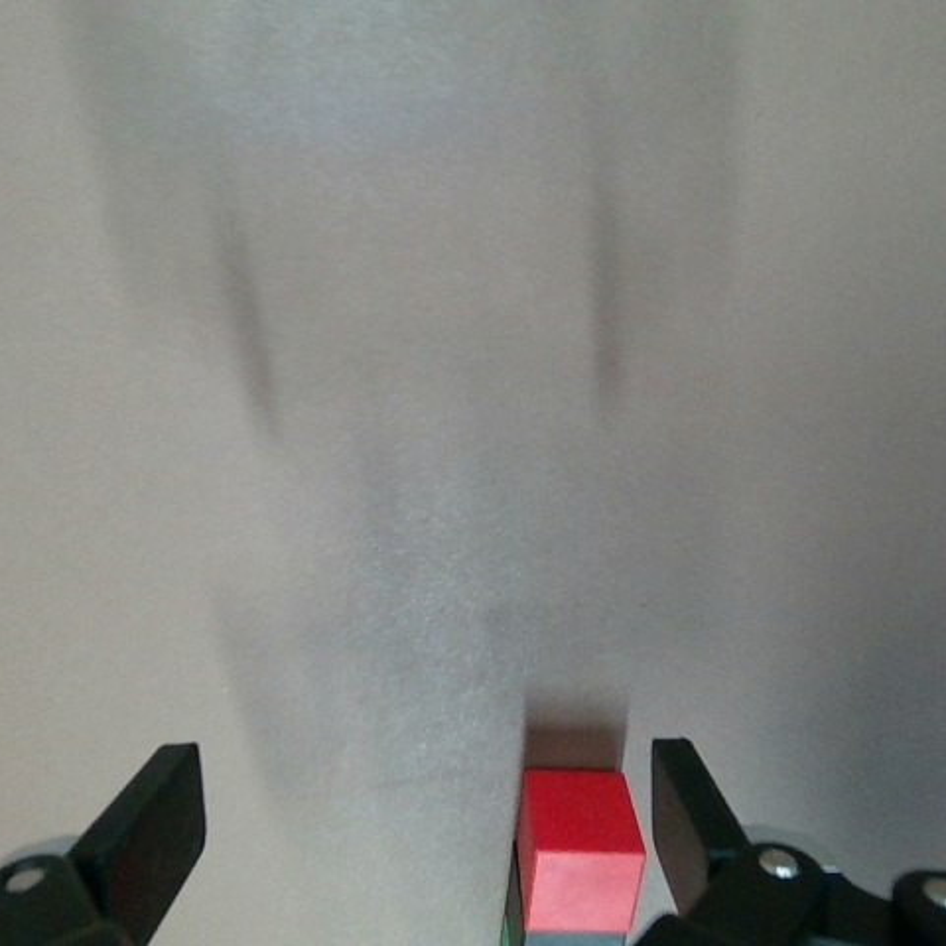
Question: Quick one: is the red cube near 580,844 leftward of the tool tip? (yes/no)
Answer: no

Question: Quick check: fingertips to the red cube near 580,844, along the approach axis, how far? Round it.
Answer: ~6 cm

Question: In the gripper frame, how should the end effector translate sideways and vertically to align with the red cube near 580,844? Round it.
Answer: 4 cm right, then 6 cm down

